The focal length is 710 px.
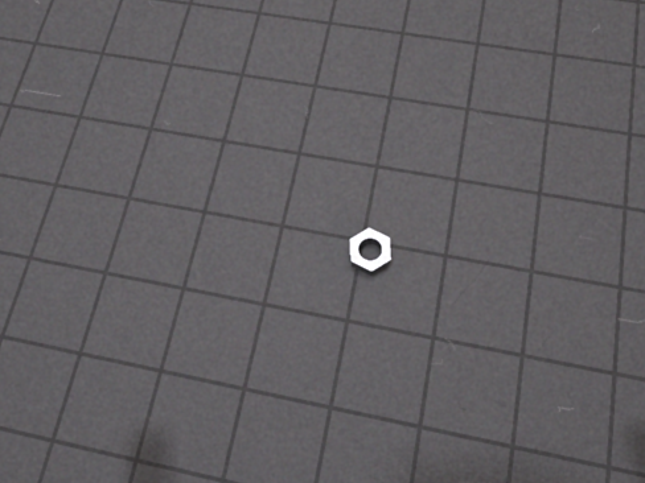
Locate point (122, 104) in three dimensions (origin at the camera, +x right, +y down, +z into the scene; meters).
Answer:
(-0.057, -0.039, 0.201)

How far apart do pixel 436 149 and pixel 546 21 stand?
0.170 feet

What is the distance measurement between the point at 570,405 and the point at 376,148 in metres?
0.080

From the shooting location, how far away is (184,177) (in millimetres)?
193

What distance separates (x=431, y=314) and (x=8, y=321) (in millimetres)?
108

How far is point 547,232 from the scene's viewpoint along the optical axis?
18.4cm

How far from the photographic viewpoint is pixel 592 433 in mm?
169

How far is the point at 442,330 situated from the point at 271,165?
0.063 metres

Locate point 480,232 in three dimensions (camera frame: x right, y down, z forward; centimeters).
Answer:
(4.1, -0.2, 18.5)

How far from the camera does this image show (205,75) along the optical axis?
20.3 centimetres

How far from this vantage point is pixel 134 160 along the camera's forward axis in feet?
0.640

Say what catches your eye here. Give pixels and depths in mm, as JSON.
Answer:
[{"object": "nut", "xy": [370, 239], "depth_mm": 182}]

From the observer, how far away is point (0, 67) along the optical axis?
0.206m

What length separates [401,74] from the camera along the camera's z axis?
200 mm

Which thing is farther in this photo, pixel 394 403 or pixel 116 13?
pixel 116 13

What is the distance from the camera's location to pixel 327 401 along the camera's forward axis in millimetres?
173
